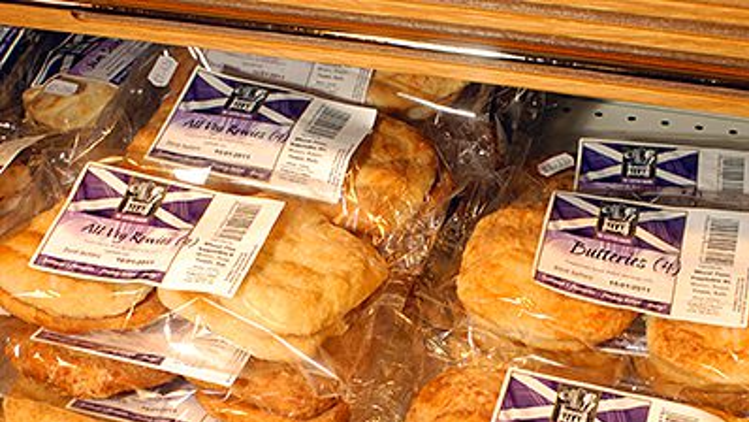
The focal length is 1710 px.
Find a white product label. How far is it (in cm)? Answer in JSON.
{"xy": [155, 232], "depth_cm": 89.2}
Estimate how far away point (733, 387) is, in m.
0.856
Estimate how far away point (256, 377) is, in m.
0.896
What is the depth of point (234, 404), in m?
0.902
